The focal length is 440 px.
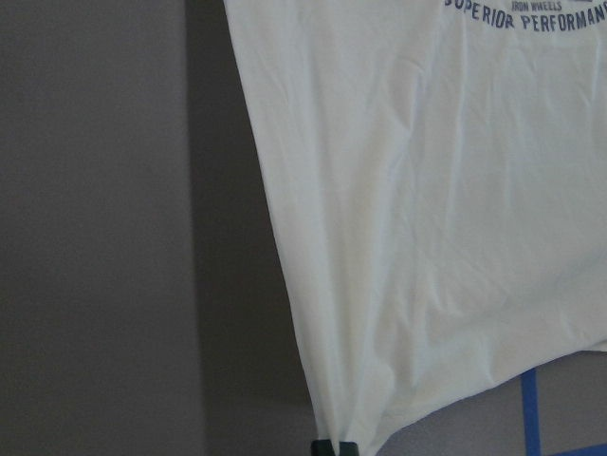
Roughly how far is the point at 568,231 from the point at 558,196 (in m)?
0.022

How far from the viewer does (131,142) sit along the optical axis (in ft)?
0.699

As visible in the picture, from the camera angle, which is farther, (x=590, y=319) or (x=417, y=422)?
(x=590, y=319)

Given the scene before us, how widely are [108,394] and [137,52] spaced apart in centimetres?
16.4

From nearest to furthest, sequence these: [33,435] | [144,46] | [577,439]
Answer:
[33,435]
[144,46]
[577,439]

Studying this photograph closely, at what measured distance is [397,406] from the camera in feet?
0.730

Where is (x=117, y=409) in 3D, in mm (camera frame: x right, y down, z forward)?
(-87, 83, 204)

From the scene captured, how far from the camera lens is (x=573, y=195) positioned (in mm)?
270

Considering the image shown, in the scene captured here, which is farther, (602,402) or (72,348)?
(602,402)

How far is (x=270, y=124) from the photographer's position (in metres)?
0.212

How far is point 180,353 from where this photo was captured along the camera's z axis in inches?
8.36

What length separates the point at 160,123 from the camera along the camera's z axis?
217mm

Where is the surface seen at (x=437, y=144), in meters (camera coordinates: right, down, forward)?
(0.075, -0.048, 0.247)

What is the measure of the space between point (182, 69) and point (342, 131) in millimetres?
86

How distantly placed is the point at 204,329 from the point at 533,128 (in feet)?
0.731

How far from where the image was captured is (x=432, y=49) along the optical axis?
0.250 metres

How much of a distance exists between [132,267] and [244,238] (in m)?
0.055

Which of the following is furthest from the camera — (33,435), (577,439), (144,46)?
(577,439)

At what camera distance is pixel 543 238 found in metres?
0.261

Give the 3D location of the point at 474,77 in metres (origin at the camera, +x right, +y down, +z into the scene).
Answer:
(0.100, -0.089, 0.257)

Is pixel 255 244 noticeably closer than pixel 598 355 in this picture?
Yes

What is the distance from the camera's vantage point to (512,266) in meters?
0.252

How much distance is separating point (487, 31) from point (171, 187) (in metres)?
0.206
